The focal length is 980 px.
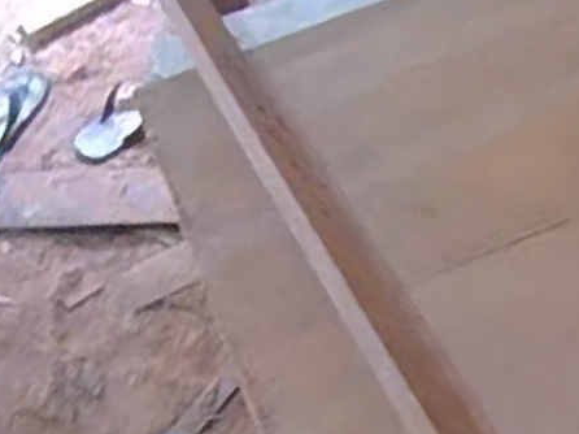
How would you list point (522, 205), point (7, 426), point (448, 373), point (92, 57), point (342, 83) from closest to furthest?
1. point (448, 373)
2. point (522, 205)
3. point (342, 83)
4. point (7, 426)
5. point (92, 57)

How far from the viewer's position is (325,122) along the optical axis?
854 millimetres

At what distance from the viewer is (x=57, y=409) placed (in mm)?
1568

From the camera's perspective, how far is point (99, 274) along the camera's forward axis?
1.718m

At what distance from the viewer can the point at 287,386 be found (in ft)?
2.323

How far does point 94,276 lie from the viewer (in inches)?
67.52

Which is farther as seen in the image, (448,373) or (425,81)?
(425,81)

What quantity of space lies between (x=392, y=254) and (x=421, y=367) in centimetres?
9.5

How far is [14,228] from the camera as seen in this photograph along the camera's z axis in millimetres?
1769

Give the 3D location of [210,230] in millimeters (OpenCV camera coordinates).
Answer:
(-64, 11, 806)

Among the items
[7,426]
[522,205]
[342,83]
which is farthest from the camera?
[7,426]

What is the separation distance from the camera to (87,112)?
1982 millimetres

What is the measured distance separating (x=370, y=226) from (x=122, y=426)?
3.028 ft

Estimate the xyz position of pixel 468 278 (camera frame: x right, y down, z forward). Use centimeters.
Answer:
(13.7, 4.7, 74.2)

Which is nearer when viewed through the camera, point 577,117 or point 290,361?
point 290,361

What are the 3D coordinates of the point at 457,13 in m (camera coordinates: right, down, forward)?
(0.165, -0.199, 0.943)

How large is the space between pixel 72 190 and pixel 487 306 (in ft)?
3.958

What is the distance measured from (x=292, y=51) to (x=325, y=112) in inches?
3.59

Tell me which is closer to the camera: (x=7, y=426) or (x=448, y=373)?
(x=448, y=373)

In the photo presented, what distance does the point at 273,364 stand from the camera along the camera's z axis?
0.721 m

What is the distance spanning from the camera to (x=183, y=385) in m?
1.575

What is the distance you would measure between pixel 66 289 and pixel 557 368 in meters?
1.149

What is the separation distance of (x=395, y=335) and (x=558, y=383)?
12.3cm
